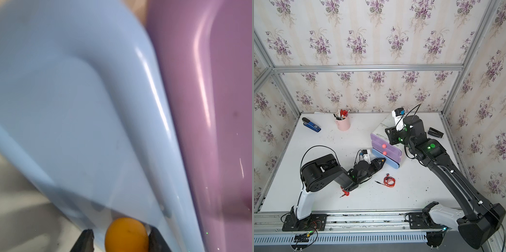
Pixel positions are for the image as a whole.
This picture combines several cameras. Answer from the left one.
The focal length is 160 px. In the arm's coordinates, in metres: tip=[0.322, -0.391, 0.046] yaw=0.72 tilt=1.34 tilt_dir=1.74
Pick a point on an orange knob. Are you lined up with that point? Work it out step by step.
Orange knob: at (127, 243)
Going straight down, the gripper lands at: (121, 236)
Offset right in the image ≈ -0.009 m (as if seen from straight overhead; perspective puts the point's pixel right of the landing spot)
Offset up in the image ≈ -0.003 m
Image right, in the arm's axes = (cos(yaw), sin(yaw)) = (cos(0.72), sin(0.72)) = (0.752, 0.659)
Image up, in the arm's axes = (-sin(yaw), cos(yaw)) = (-0.659, 0.752)
Move = offset right · image right + offset up · image up = -0.009 · (0.752, 0.659) + (-0.003) · (-0.659, 0.752) = (-0.005, -0.008) m
Goal = tip + move = (0.322, -0.391) + (-0.005, -0.008) = (0.317, -0.399) m
Length of the move = √((-0.005)² + (-0.008)²) = 0.009 m
Lined up (within 0.02 m)? 0.009 < 0.02, so yes
